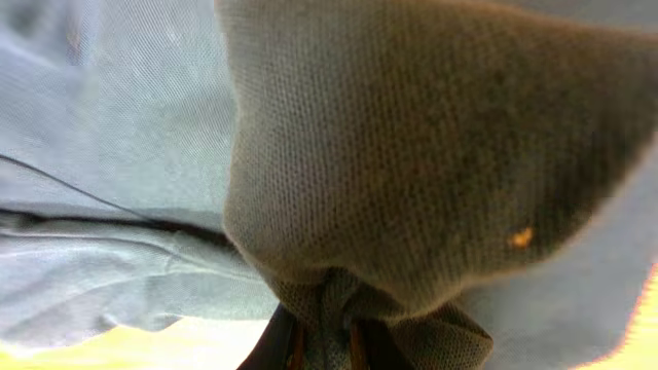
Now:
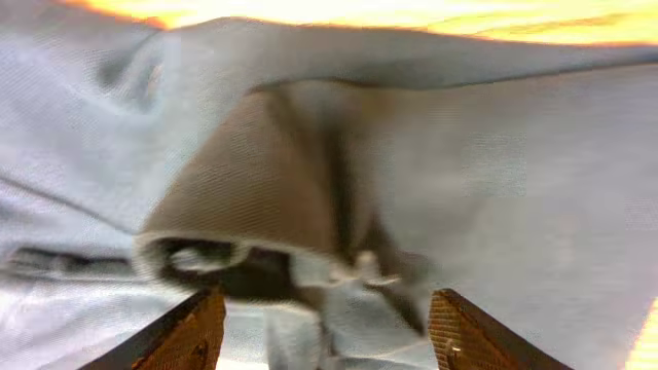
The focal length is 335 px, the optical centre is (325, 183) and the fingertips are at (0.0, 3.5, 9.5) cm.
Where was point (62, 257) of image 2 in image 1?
[19, 215]
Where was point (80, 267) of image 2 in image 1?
[36, 224]
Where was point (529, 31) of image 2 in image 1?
out of view
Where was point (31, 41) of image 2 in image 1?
out of view
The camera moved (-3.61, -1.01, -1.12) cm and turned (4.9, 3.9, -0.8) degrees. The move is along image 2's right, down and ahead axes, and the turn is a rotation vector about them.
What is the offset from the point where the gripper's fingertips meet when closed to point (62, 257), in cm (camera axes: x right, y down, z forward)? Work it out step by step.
In image 1: (19, 215)
Lens distortion: small
With the camera's turn undone = (19, 215) rotated by (-4.9, -3.9, 0.8) degrees = (-30, 243)
Shift in x = -30 - 62 = -92 px
Pixels from centre = -30 - 325 = -355 px
Depth = (focal length · move right - pixels from centre · move ahead) / shift = (335 · (-3.61) - (-355) · (-1.12)) / (-92) = (-1209.35 - 397.6) / (-92) = -1606.95 / (-92) = 17.5 cm
Right of the camera ≈ -14.0 cm
Down from the camera ≈ 3.9 cm
Offset = (right, down, depth) - fingertips = (-14.0, 3.9, 17.5) - (0.0, 3.5, 9.5) = (-14.0, 0.4, 8.0) cm
Between the fingers? no
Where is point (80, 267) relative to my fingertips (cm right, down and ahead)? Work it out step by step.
In image 1: (36, 224)
Lens distortion: small
With the camera's turn undone = (36, 224) rotated by (-4.9, -3.9, 0.8) degrees = (-12, 253)
Shift in x = -12 - 80 = -92 px
Pixels from centre = -12 - 325 = -337 px
Depth = (focal length · move right - pixels from centre · move ahead) / shift = (335 · (-3.61) - (-337) · (-1.12)) / (-92) = (-1209.35 - 377.44) / (-92) = -1586.79 / (-92) = 17.2 cm
Right of the camera ≈ -12.7 cm
Down from the camera ≈ 4.4 cm
Offset = (right, down, depth) - fingertips = (-12.7, 4.4, 17.2) - (0.0, 3.5, 9.5) = (-12.7, 0.9, 7.7) cm
Between the fingers? no
